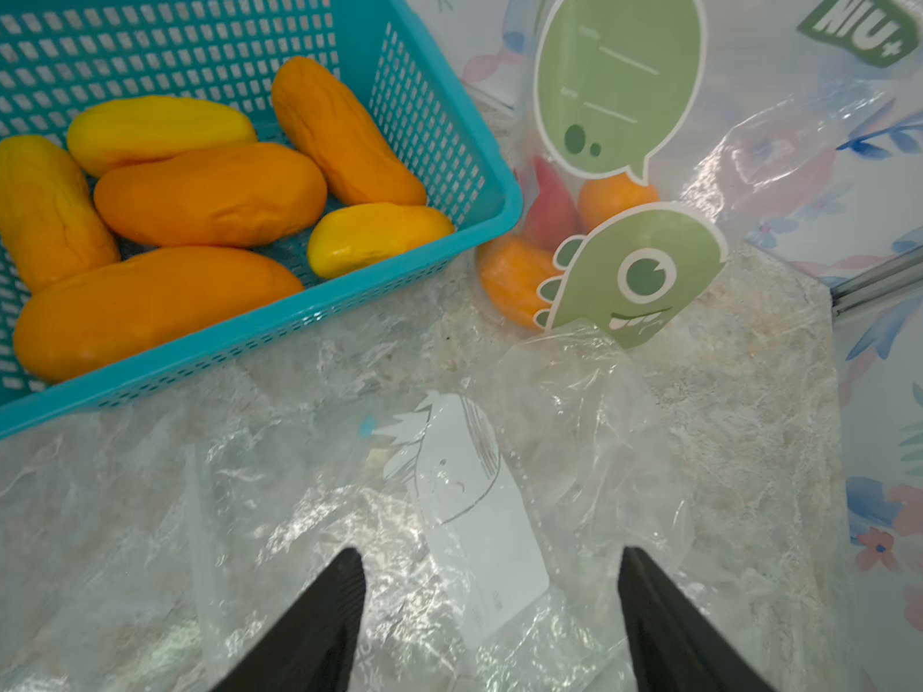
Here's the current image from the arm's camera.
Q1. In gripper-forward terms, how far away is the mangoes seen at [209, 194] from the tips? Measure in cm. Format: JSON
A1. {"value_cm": 22.7}

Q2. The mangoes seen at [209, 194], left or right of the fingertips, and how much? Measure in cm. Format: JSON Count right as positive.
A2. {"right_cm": -20.8}

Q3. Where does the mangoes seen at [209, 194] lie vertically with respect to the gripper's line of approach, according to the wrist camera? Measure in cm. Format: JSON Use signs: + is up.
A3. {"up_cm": 5.5}

